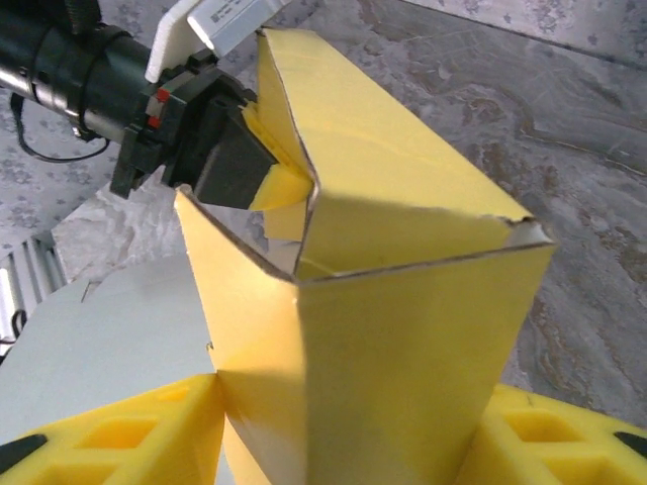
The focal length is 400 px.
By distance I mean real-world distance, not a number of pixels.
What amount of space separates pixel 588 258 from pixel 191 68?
0.362 m

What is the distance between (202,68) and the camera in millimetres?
221

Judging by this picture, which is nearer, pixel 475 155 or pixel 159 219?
pixel 475 155

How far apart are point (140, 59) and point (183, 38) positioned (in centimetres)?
2.9

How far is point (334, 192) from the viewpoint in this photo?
0.050 m

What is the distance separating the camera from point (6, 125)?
581 mm

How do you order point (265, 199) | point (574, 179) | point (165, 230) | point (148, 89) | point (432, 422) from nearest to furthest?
point (432, 422)
point (148, 89)
point (265, 199)
point (574, 179)
point (165, 230)

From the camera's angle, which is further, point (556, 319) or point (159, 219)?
point (159, 219)

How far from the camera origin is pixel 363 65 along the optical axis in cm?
60.9

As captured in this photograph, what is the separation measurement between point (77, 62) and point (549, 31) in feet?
1.769

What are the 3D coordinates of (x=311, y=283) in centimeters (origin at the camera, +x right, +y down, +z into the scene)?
(-0.2, 0.5, 4.6)

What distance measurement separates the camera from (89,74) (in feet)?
0.648

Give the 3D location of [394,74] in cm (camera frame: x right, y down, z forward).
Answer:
(10.2, -24.6, 57.4)

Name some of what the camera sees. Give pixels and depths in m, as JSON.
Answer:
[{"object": "paper box", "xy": [404, 334], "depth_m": 0.053}]

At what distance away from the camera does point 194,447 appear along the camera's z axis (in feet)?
0.236

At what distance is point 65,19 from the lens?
193mm

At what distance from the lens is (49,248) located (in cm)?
68.9

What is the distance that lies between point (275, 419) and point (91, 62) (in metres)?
0.208
